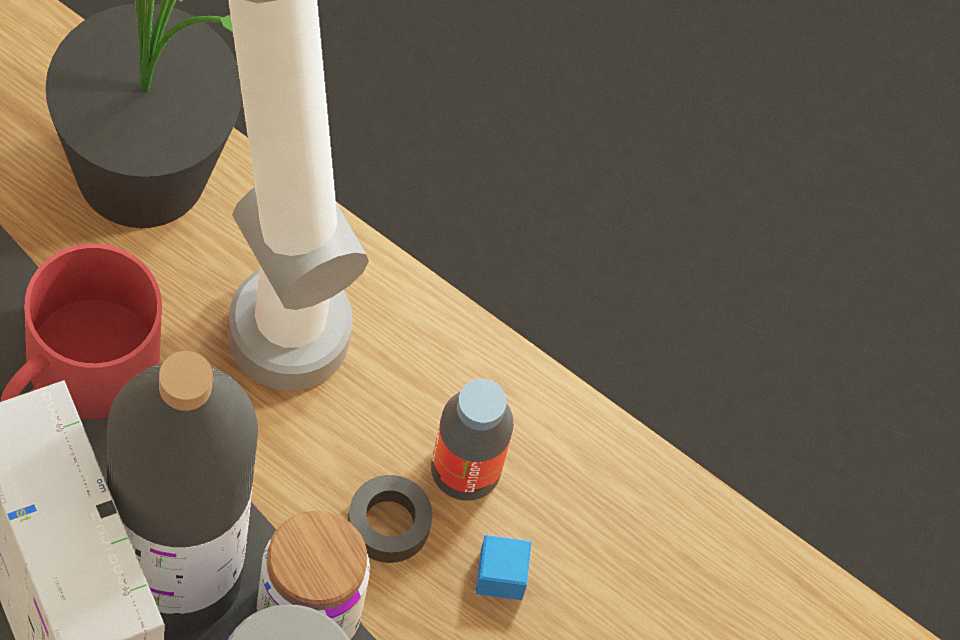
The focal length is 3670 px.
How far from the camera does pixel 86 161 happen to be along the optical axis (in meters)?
2.351

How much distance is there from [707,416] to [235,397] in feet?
4.186

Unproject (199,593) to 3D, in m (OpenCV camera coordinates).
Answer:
(-0.174, 0.169, 2.276)

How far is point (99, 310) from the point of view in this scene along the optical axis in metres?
2.422

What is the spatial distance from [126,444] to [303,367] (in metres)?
0.284

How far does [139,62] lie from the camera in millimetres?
2379

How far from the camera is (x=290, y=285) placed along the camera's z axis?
2.264 meters

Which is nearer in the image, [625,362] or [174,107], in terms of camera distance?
[174,107]

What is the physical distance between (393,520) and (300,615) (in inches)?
8.25

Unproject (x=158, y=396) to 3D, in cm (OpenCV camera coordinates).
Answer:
(-18.3, 4.4, 209.0)

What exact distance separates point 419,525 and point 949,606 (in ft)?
3.451

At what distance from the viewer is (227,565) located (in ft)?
7.420

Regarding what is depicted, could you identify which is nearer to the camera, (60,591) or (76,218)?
(60,591)

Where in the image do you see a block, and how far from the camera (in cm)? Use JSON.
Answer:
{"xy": [503, 567], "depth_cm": 234.7}

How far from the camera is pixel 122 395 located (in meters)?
2.140

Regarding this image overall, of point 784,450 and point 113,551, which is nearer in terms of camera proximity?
point 113,551

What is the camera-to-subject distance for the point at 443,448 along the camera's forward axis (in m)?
2.347

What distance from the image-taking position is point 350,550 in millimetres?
2266
